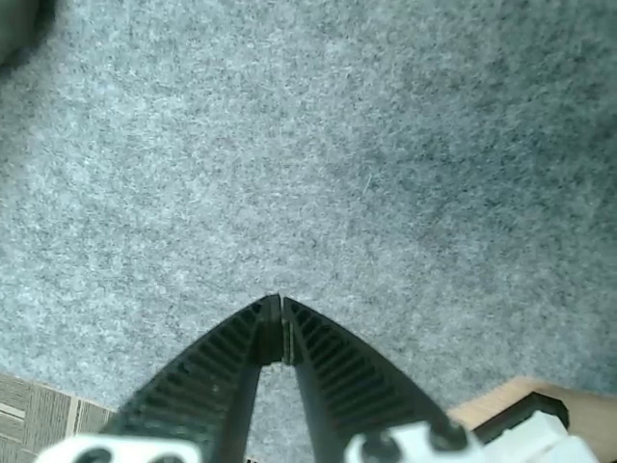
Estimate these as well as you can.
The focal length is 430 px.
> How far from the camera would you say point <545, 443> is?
Depth: 177 millimetres.
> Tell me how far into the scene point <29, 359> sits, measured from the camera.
Its depth is about 218 millimetres.
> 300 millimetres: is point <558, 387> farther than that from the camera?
No.
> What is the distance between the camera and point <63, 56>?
Roughly 174 millimetres.
